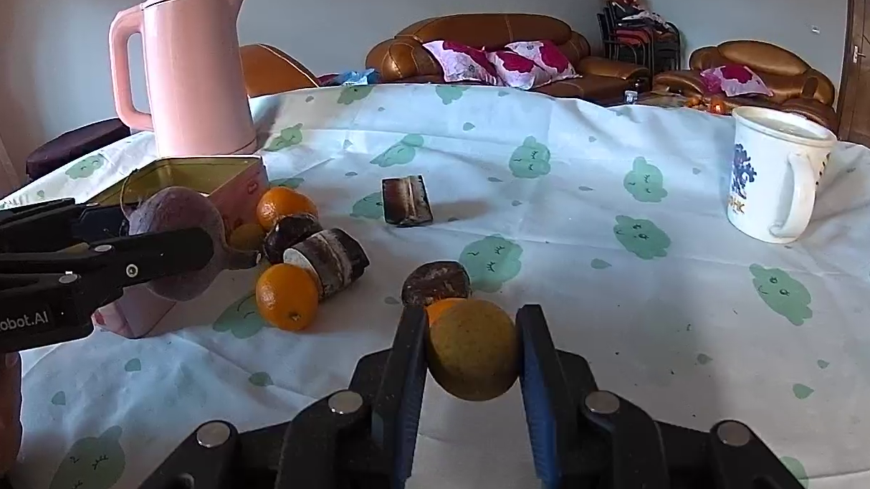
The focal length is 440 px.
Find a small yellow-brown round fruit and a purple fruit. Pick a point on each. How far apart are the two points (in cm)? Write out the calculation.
Small yellow-brown round fruit: pixel (474, 355), depth ≈ 10.1 cm
Purple fruit: pixel (177, 204), depth ≈ 15.8 cm
Offset in the image plane ≈ 13.0 cm
Depth offset = 15.8 - 10.1 = 5.7 cm
Distance = sqrt(offset in the image plane^2 + depth offset^2) = sqrt(13.0^2 + 5.7^2) = 14.2 cm
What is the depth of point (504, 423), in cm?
17.4
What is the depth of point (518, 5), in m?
3.510
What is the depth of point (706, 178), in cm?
39.5
